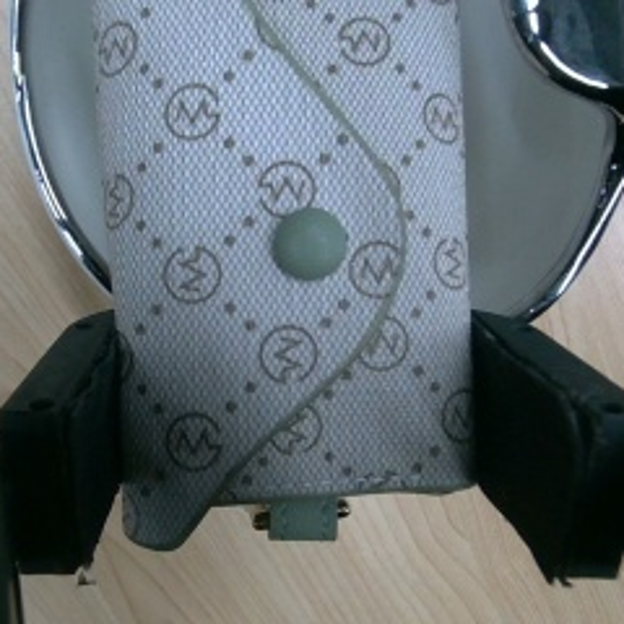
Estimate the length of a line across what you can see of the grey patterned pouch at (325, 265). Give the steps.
Real size ≈ 5.3 cm
Endpoints: (115, 275), (463, 259)
Size in the image = √((463 - 115)² + (275 - 259)²) = 348 px
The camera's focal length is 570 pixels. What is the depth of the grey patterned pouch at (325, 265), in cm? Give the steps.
Depth = focal length · real size / size in the image = 570 · 5.3 / 348 = 8.7 cm
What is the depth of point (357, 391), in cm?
8.5
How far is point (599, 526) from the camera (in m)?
0.07
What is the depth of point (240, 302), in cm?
8.4
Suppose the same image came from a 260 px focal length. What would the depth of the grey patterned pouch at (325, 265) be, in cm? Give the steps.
Depth = focal length · real size / size in the image = 260 · 5.3 / 348 = 4.0 cm
